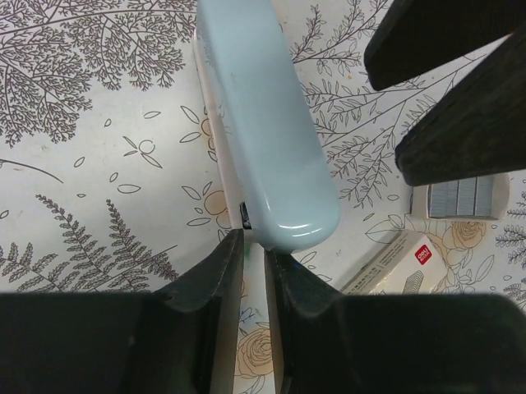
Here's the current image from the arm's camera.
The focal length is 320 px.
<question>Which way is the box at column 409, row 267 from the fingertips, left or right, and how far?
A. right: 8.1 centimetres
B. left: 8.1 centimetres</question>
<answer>A</answer>
